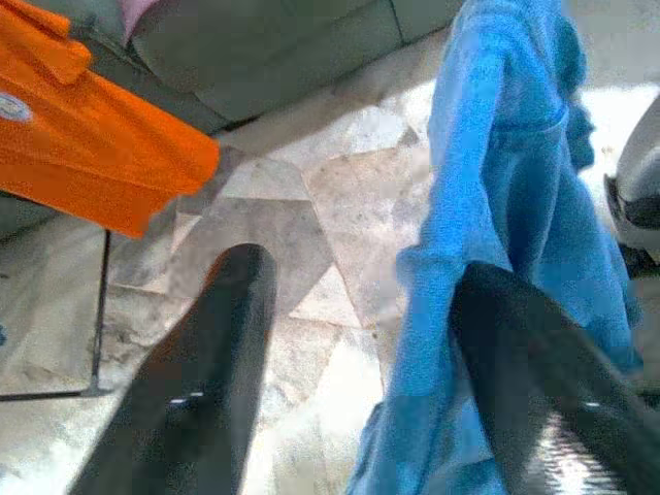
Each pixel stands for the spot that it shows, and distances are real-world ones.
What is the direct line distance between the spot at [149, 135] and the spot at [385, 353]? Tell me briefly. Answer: roughly 696 mm
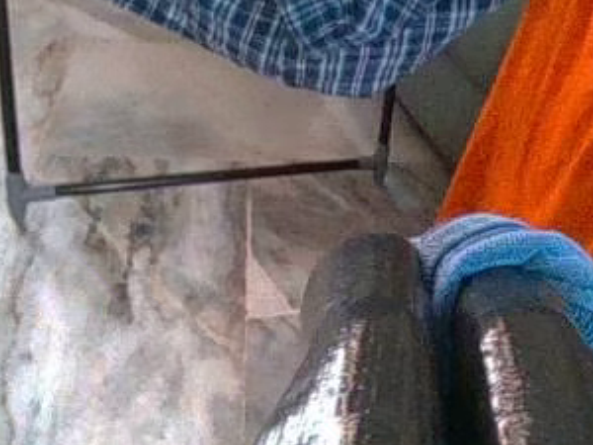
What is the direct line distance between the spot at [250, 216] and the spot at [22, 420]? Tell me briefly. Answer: roughly 416 mm
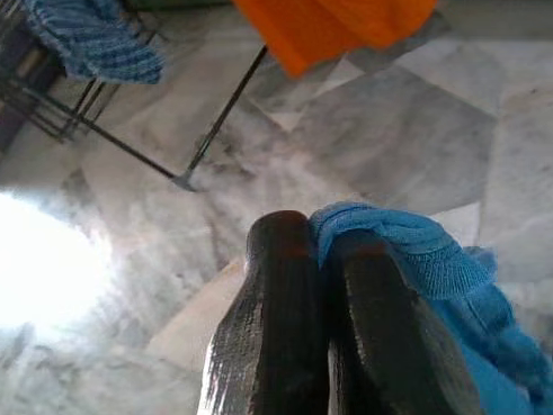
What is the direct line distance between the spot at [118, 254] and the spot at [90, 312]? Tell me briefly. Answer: roughly 167 mm
